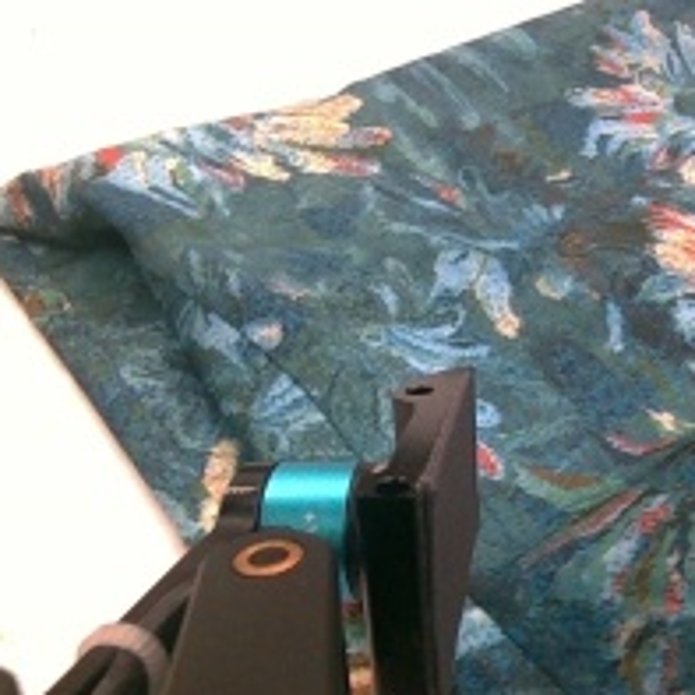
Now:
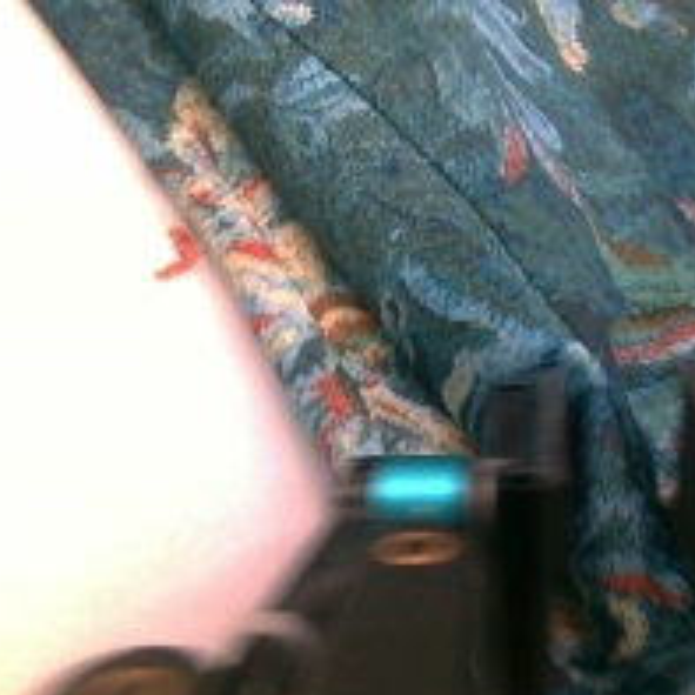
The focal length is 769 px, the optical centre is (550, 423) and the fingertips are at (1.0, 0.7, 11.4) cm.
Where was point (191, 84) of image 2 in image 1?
[219, 456]
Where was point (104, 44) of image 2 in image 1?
[145, 429]
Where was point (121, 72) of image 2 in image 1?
[159, 455]
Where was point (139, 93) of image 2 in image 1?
[174, 475]
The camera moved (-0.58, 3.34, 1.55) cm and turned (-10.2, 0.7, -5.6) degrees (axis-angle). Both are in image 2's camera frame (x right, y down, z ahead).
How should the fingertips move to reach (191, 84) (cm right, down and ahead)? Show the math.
Same point in image 1: (219, 456)
Lens distortion: small
Corrected for the turn = (219, 456) rotated by (10.2, -0.7, 5.6) degrees = (209, 285)
Parallax in y = 285 − 84 = 201 px
Pixels from centre = 285 − 423 = -138 px
Depth = (focal length × move down − pixels from centre × move ahead) ÷ parallax = (769 × 3.34 − (-138) × 1.55) ÷ 201 = (2568.46 − (-213.9)) ÷ 201 = 2782.36 ÷ 201 = 13.8 cm
Right of the camera = (x − centre x) × depth ÷ focal length = (191 − 550) × 13.8 ÷ 769 = -6.4 cm
Down from the camera = (y − centre y) × depth ÷ focal length = (84 − 423) × 13.8 ÷ 769 = -6.1 cm
Offset = (right, down, depth) − fingertips = (-6.4, -6.1, 13.8) − (1.0, 0.7, 11.4) = (-7.4, -6.8, 2.4) cm
Is that point where the fingertips would close? no
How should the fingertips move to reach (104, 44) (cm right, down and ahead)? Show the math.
Same point in image 1: (145, 429)
Lens distortion: small
Corrected for the turn = (145, 429) rotated by (10.2, -0.7, 5.6) degrees = (133, 249)
Parallax in y = 249 − 44 = 205 px
Pixels from centre = 249 − 423 = -174 px
Depth = (focal length × move down − pixels from centre × move ahead) ÷ parallax = (769 × 3.34 − (-174) × 1.55) ÷ 205 = (2568.46 − (-269.7)) ÷ 205 = 2838.16 ÷ 205 = 13.8 cm
Right of the camera = (x − centre x) × depth ÷ focal length = (104 − 550) × 13.8 ÷ 769 = -8.0 cm
Down from the camera = (y − centre y) × depth ÷ focal length = (44 − 423) × 13.8 ÷ 769 = -6.8 cm
Offset = (right, down, depth) − fingertips = (-8.0, -6.8, 13.8) − (1.0, 0.7, 11.4) = (-9.0, -7.5, 2.4) cm
Is that point where the fingertips would close? no
